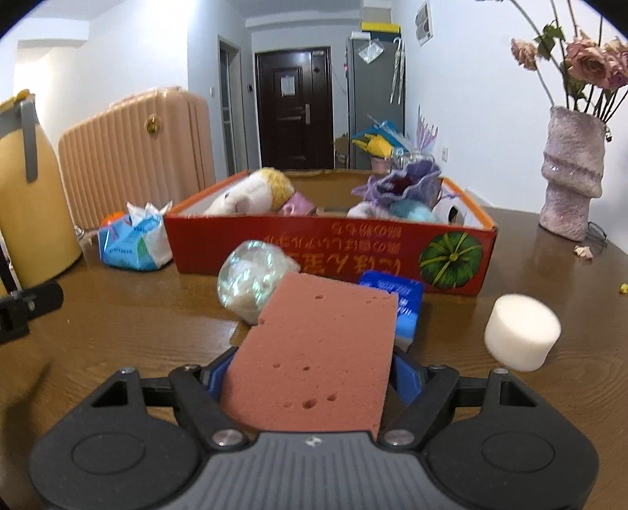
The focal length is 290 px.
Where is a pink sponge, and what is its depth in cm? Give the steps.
Location: (313, 369)
Edges: (243, 344), (389, 372)
Size in pixels = √((389 - 243)² + (372 - 344)²) = 149 px
Physical size ≈ 6.2 cm
Distance = focal length × physical size / size in pixels = 290 × 6.2 / 149 = 12.1 cm
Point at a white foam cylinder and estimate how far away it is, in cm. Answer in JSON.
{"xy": [522, 332], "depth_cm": 16.2}
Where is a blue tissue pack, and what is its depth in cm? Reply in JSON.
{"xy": [408, 291], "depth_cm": 22.1}
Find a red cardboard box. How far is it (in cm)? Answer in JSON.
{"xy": [448, 255], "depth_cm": 23.5}
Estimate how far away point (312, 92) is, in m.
3.752
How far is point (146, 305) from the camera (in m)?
0.258
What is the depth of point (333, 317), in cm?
13.5
